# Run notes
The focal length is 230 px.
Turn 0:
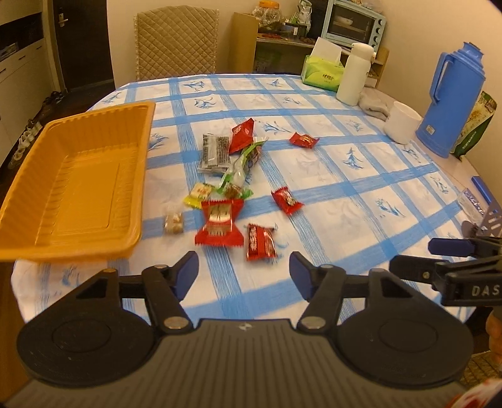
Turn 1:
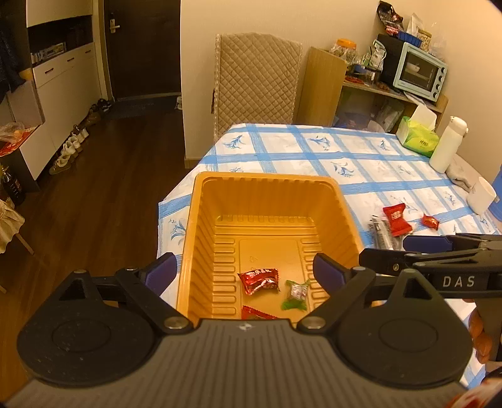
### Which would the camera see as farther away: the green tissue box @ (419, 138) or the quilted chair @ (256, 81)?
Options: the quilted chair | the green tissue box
the quilted chair

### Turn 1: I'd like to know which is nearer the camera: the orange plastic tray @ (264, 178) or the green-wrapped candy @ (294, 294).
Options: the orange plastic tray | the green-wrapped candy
the green-wrapped candy

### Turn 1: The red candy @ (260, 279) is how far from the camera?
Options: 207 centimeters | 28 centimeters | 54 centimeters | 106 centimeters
28 centimeters

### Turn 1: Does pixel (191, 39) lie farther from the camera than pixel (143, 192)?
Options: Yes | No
No

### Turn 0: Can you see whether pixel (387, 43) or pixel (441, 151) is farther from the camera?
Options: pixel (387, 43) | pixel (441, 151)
pixel (387, 43)

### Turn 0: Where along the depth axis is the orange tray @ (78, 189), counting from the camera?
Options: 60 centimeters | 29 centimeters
29 centimeters

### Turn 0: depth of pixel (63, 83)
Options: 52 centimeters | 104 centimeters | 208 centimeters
208 centimeters

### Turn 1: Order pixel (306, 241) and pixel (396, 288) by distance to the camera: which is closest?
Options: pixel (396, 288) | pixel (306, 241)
pixel (396, 288)

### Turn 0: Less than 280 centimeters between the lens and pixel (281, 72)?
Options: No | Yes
Yes

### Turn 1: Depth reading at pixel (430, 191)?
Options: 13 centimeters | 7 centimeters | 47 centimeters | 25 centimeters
47 centimeters

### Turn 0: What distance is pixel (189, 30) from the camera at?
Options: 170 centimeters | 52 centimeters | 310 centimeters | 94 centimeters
94 centimeters

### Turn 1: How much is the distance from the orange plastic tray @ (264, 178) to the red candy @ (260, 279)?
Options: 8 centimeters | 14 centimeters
14 centimeters

